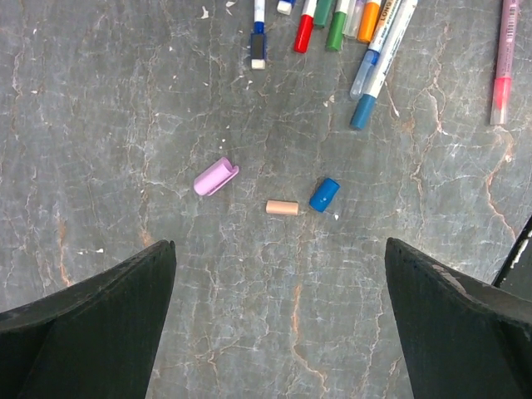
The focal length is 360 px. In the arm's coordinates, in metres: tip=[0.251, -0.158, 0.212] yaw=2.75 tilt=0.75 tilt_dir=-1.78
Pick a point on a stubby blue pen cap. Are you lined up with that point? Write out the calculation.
Stubby blue pen cap: pixel (325, 193)
Where the gripper would land if it went straight down: (315, 191)
Error right in the picture: about 0.010 m
Error up in the picture: about -0.001 m
Picture right, in the arm's axes = (cos(yaw), sin(yaw)) = (cos(2.75), sin(2.75)) = (-0.924, 0.382)
Picture up, in the arm's axes = (-sin(yaw), cos(yaw)) = (-0.382, -0.924)
Move = error right * picture right + error up * picture up = 0.010 * (-0.924, 0.382) + (-0.001) * (-0.382, -0.924) = (-0.009, 0.005) m
Target = tip + move = (0.251, -0.158) + (-0.009, 0.005) = (0.242, -0.153) m
Length of the move = sqrt((-0.009)^2 + 0.005^2) = 0.010 m
Lined up (within 0.02 m)? 0.010 < 0.02, so yes
